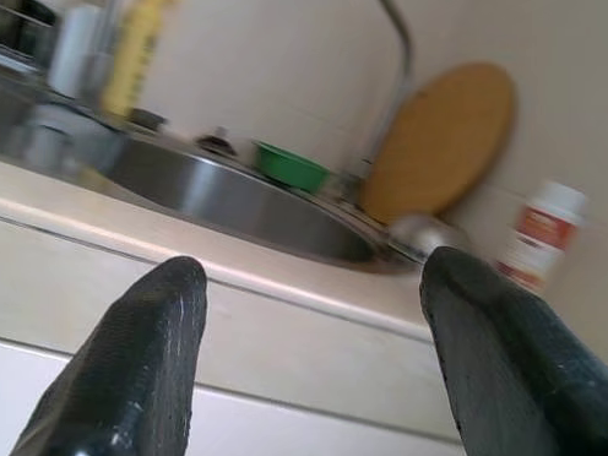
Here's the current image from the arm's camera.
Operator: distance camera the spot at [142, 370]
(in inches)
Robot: The depth is 2.4 in.
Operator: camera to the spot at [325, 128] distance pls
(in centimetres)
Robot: Close to 89.8 cm.
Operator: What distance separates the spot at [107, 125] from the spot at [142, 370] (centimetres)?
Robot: Best guess: 64.0 cm.
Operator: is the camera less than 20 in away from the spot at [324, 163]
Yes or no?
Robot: no
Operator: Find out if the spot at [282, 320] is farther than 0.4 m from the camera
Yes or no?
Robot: no
